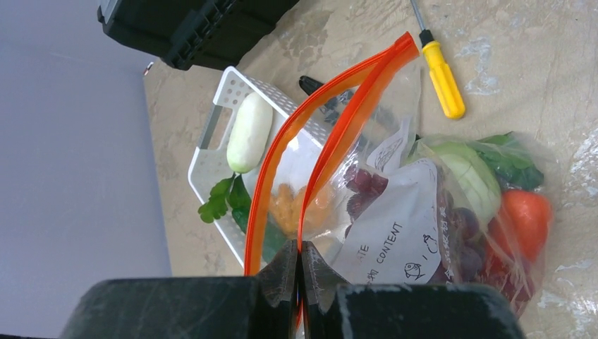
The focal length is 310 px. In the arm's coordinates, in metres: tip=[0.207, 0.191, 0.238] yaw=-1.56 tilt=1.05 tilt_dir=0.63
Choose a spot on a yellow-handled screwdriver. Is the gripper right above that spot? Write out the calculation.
Yellow-handled screwdriver: pixel (441, 74)
Where the gripper would land: (460, 217)
Error right in the picture ≈ -0.005 m
Error up in the picture ≈ 0.141 m
Picture right, in the arm's axes = (cos(yaw), sin(yaw)) = (cos(-1.56), sin(-1.56)) = (0.011, -1.000)
Picture up, in the arm's axes = (-sin(yaw), cos(yaw)) = (1.000, 0.011)
Move = error right · picture right + error up · picture up = -0.005 · (0.011, -1.000) + 0.141 · (1.000, 0.011) = (0.141, 0.007) m
New position = tip + move = (0.207, 0.191) + (0.141, 0.007) = (0.348, 0.198) m
Distance to move = √(0.141² + 0.007²) = 0.141 m
Lined up (within 0.02 m)? 0.141 ≥ 0.02, so no
